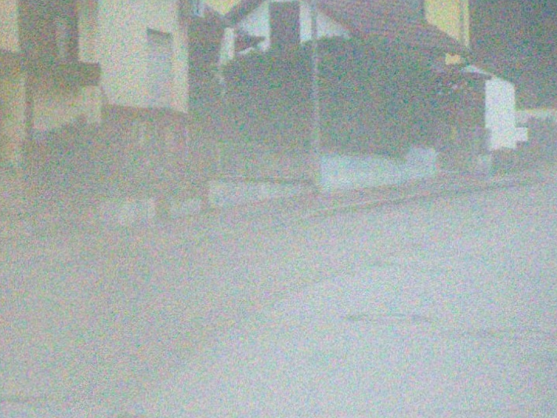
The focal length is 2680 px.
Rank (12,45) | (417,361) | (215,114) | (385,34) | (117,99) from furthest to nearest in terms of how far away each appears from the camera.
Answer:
1. (385,34)
2. (215,114)
3. (117,99)
4. (12,45)
5. (417,361)

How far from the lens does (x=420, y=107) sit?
57.1m

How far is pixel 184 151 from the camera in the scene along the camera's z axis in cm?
4864

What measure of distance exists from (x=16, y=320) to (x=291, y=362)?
13.4 feet

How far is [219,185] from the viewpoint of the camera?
1796 inches

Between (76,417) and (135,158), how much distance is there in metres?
25.5

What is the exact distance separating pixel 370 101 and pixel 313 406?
123 ft

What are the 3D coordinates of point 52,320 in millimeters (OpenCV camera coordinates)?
(-1846, 903, 22011)

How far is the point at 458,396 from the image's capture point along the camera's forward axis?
1622 cm

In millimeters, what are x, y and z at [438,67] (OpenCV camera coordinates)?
(3470, -3046, 58184)

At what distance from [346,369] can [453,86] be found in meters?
43.6

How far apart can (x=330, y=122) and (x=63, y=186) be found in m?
12.4

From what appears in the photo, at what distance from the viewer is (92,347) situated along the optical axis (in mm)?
19886

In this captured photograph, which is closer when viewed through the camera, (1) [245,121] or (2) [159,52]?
(2) [159,52]

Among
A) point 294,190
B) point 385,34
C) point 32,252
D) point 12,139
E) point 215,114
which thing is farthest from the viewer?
point 385,34

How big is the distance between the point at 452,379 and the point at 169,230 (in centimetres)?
2361

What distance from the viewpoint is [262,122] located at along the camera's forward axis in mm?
51750

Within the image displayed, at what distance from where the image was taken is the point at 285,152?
5161 cm

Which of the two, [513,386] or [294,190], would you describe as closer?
[513,386]

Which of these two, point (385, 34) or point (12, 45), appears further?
point (385, 34)

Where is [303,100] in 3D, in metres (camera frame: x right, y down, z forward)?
(0.48, -2.05, 51.41)

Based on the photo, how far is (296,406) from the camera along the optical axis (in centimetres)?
1575

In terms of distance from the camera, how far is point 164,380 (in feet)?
56.9
